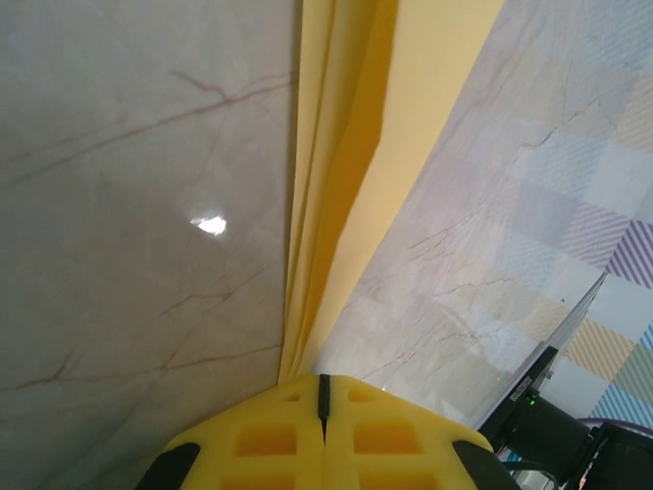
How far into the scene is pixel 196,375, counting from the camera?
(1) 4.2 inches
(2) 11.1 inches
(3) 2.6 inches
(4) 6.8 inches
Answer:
3
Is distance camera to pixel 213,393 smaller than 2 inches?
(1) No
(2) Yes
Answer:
1
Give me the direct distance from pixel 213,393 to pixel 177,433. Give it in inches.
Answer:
0.3 inches
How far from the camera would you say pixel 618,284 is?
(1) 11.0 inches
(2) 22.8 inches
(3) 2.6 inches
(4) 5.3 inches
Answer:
2
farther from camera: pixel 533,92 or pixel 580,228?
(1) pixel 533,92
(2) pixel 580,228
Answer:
2
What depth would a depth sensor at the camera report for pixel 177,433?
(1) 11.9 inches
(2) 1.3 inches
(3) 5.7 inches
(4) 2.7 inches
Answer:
4
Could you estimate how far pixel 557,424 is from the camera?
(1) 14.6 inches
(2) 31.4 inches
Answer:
1
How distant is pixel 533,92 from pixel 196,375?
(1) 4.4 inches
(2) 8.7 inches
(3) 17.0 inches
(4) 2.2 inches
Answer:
1
